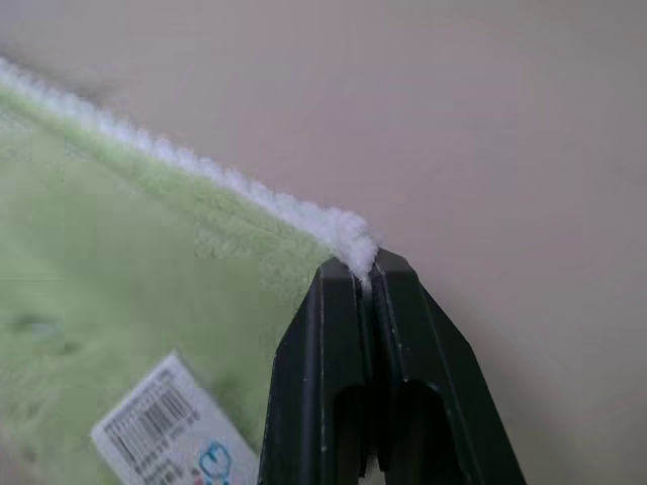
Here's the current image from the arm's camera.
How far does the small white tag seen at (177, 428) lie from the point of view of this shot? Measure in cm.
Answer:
9.5
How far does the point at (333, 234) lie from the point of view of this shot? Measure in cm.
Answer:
9.7
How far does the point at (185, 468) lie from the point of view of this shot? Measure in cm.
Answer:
8.9
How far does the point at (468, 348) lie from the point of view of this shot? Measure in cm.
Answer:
6.5
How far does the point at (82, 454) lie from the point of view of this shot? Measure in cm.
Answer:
9.9
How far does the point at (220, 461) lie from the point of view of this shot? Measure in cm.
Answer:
8.8
